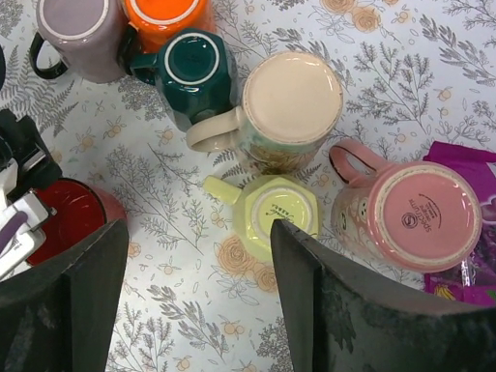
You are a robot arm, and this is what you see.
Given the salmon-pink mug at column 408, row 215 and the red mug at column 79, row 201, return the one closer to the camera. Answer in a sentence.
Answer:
Between the salmon-pink mug at column 408, row 215 and the red mug at column 79, row 201, the one more in the foreground is the salmon-pink mug.
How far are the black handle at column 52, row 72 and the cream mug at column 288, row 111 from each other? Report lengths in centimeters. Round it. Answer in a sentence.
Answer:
In the real scene, the black handle at column 52, row 72 and the cream mug at column 288, row 111 are separated by 29 cm, point to point.
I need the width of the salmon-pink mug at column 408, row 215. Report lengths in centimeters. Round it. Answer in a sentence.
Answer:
Width-wise, the salmon-pink mug at column 408, row 215 comes in at 8 cm.
